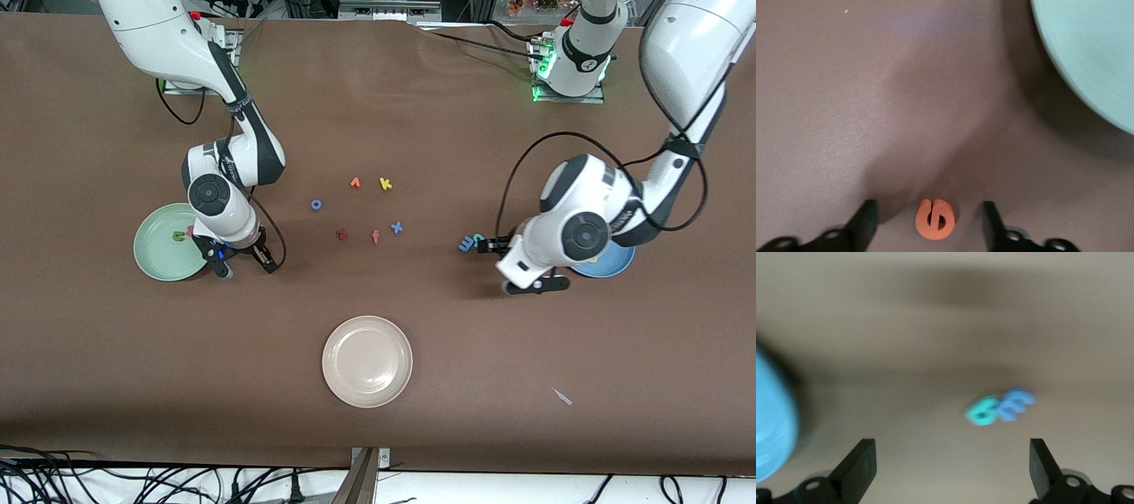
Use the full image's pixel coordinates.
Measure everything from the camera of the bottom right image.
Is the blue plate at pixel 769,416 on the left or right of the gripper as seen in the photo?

Left

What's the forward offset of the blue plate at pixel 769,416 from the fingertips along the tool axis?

0.09 m

